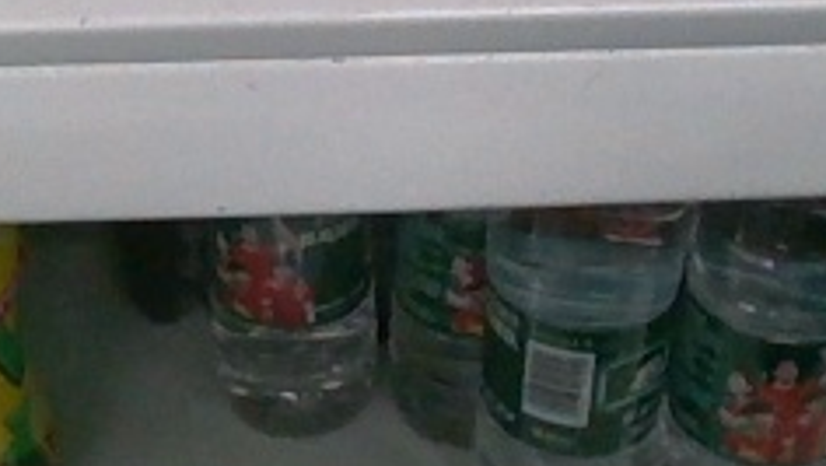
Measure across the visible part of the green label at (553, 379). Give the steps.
Physical span: about 5.9 cm
Endpoints: (484, 363), (658, 403)
Span in the image = sqrt((658 - 484)^2 + (403 - 363)^2) = 179 px
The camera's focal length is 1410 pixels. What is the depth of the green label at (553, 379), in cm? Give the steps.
Depth = focal length * physical span / span in the image = 1410 * 5.9 / 179 = 46.5 cm
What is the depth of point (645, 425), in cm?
47.1
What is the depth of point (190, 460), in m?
0.550
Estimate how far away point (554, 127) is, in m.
0.250
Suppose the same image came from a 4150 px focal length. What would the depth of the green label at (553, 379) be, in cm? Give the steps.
Depth = focal length * physical span / span in the image = 4150 * 5.9 / 179 = 136.8 cm
